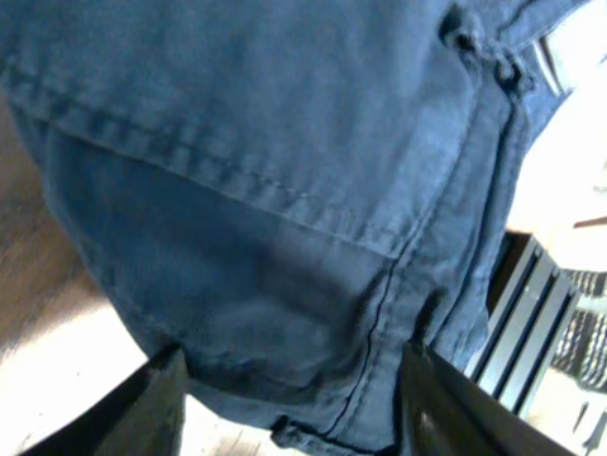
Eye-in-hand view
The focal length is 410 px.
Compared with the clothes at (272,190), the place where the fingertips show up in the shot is lower.
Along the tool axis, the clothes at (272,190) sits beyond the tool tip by 0.8cm.
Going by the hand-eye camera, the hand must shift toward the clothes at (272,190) up.
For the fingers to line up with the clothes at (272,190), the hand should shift 0.4cm to the left.
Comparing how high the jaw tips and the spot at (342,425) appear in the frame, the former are higher.
